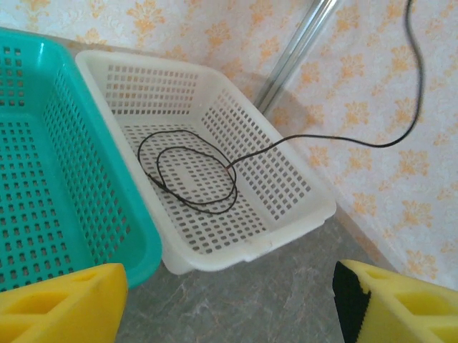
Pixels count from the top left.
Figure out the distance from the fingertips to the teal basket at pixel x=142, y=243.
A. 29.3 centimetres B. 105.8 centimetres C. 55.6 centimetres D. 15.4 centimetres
D
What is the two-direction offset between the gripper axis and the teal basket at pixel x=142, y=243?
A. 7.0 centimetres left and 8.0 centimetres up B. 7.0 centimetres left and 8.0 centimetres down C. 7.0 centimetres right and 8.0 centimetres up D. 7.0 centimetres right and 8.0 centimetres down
B
